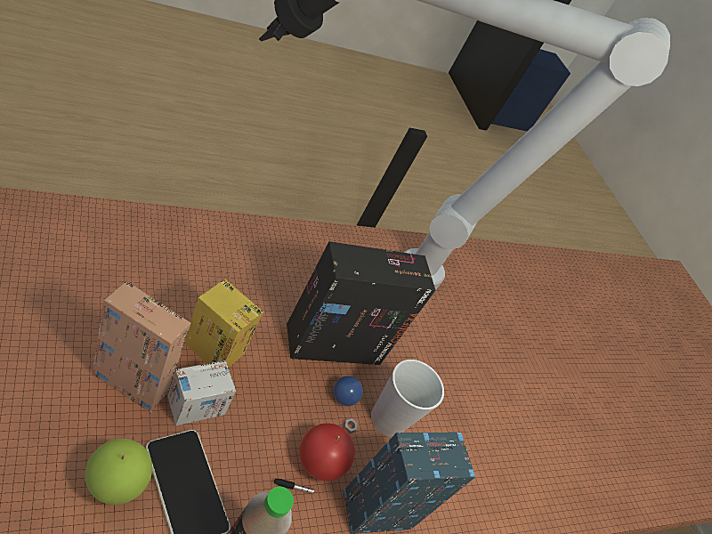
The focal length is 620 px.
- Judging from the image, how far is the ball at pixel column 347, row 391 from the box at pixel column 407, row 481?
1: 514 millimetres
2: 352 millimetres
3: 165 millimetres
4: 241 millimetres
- 4
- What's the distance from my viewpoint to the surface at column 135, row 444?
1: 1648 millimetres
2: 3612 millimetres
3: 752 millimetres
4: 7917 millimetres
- 3
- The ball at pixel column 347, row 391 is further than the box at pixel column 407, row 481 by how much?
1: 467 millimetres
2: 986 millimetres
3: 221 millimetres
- 3
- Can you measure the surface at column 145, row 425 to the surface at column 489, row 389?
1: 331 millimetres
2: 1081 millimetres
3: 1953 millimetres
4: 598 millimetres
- 4
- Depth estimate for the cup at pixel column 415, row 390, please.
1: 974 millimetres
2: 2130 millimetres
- 1
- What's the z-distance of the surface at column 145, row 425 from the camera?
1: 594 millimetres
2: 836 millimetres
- 2
